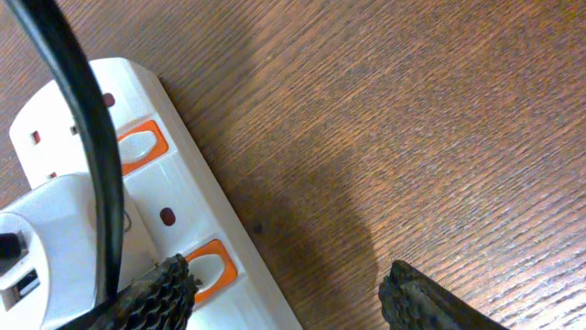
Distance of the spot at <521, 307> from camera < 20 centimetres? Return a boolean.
True
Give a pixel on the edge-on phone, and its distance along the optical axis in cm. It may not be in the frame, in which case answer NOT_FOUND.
NOT_FOUND
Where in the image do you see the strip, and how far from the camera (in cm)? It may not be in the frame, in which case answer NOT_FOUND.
<184, 215>, 10.7 centimetres
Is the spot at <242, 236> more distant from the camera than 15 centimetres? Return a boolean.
False
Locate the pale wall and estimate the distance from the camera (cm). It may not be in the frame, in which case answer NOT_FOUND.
NOT_FOUND
